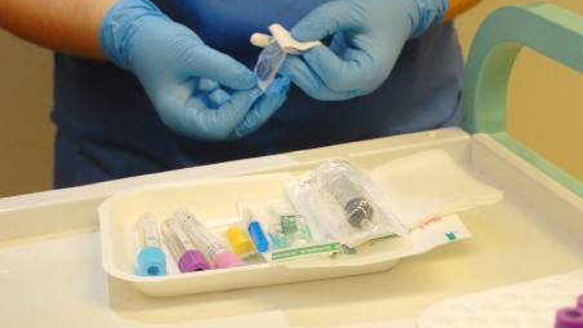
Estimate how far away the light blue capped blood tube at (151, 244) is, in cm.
112.2
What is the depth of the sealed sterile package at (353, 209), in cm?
115.9
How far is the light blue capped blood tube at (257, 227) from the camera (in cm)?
114.8
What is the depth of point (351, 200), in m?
1.161
